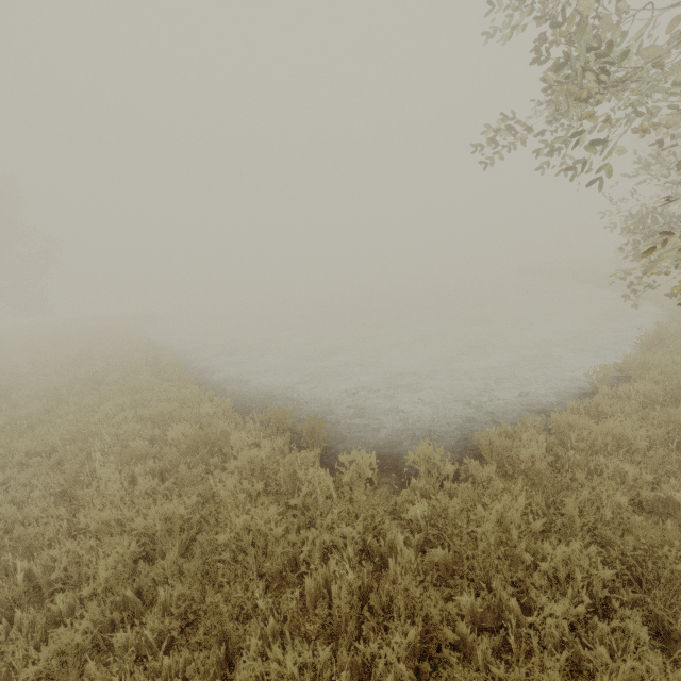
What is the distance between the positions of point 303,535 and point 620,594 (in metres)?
2.73

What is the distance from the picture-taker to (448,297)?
3089 centimetres

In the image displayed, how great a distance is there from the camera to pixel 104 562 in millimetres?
3121

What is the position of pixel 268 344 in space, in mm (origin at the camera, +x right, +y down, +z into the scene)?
(-3497, 181, 16578)

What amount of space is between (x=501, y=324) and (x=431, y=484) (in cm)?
1436

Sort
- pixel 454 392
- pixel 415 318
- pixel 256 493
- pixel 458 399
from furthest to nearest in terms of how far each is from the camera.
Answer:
pixel 415 318 > pixel 454 392 > pixel 458 399 > pixel 256 493

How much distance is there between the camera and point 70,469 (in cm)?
522

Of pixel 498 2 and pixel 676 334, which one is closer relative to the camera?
pixel 498 2

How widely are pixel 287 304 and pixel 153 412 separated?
3304cm

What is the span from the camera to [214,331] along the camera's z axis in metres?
22.6

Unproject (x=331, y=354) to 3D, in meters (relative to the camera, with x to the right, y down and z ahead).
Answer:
(-0.35, 0.56, 13.34)

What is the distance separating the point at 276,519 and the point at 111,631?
5.59ft

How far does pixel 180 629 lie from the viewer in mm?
2865

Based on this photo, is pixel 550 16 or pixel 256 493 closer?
pixel 256 493

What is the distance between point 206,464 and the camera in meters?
5.68

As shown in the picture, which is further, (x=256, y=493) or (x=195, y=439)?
(x=195, y=439)

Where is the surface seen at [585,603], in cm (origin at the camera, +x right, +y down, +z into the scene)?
(179, 192, 248)

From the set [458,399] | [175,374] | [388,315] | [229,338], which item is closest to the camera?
[458,399]

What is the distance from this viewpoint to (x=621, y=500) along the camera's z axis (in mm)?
3299

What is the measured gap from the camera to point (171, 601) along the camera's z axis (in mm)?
3168

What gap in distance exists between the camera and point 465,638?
2.69 meters
